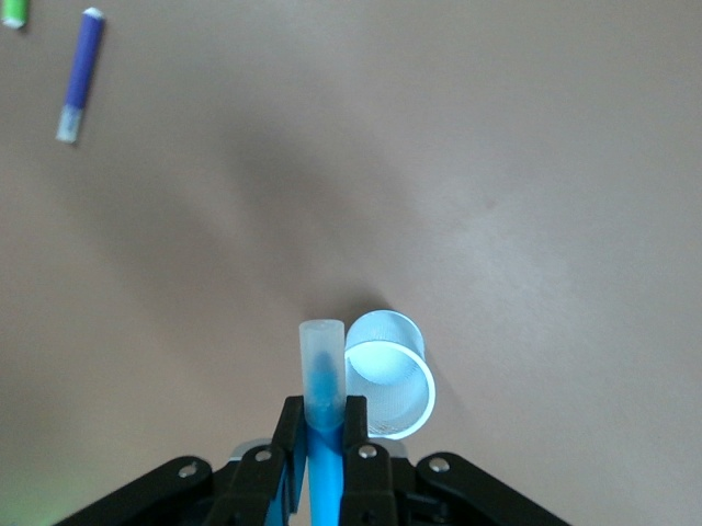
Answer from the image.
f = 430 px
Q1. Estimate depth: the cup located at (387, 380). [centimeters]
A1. 44.0

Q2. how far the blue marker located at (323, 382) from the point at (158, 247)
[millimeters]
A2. 373

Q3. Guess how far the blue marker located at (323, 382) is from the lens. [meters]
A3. 0.145

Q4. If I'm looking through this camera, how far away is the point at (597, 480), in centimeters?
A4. 43.8

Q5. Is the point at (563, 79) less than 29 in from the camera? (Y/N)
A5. Y

